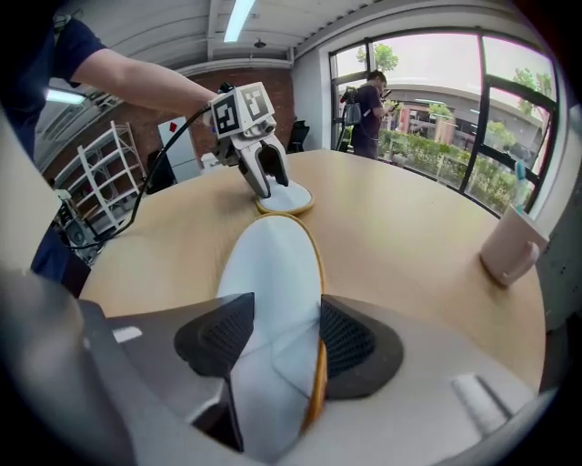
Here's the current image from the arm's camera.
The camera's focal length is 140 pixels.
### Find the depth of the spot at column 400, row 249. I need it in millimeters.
145 mm

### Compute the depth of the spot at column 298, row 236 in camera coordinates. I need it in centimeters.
13.9 cm

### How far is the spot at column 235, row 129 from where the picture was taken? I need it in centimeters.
16.5 cm

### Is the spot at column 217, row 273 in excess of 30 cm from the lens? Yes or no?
No

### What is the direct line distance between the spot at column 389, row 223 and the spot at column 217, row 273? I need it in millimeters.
250 mm

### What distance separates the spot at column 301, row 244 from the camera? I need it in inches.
5.2 in

